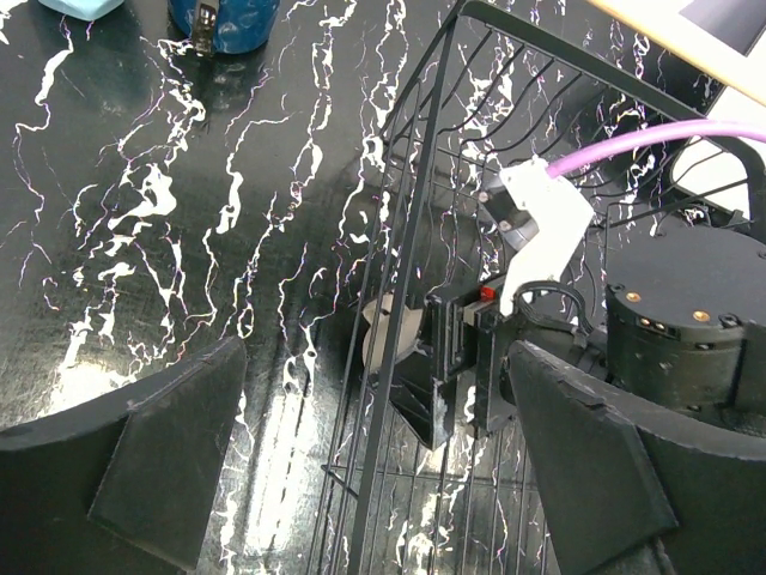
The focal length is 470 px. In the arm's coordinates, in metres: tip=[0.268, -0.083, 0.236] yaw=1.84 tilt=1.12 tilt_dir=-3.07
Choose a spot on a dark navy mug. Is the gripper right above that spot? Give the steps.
Dark navy mug: at (232, 26)
Spot straight below the gripper: (265, 373)
Error right in the picture ~ -0.049 m
Error up in the picture ~ 0.253 m
Picture right, in the arm's axes = (cos(yaw), sin(yaw)) = (cos(1.84), sin(1.84)) = (-0.266, 0.964)
Picture up, in the arm's axes = (-sin(yaw), cos(yaw)) = (-0.964, -0.266)
Move = error right * picture right + error up * picture up = -0.049 * (-0.266, 0.964) + 0.253 * (-0.964, -0.266) = (-0.231, -0.115) m
New position = tip + move = (0.268, -0.083) + (-0.231, -0.115) = (0.037, -0.198) m
Length of the move = sqrt((-0.231)**2 + (-0.115)**2) = 0.258 m
Lined up (within 0.02 m)? 0.258 >= 0.02, so no
